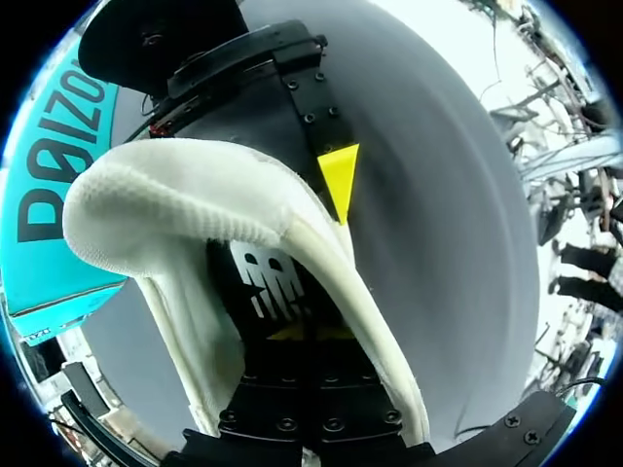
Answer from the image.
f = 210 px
Question: camera to the spot at pixel x=365, y=94 distance pls
Report lengths in inches.
Answer: 5.0 inches

Question: Depth of the spot at pixel x=481, y=298 from the viewer? Report lengths in inches.
Answer: 4.9 inches

Question: Is the spot at pixel x=346, y=74 in excess of 3 inches from the lens?
Answer: Yes

Question: What's the distance to the spot at pixel x=389, y=252 from the camera position? Report lengths in inches.
Answer: 5.1 inches

Question: How far does the spot at pixel x=244, y=129 lie from the point of view of this shot? Report lengths in inches.
Answer: 5.1 inches

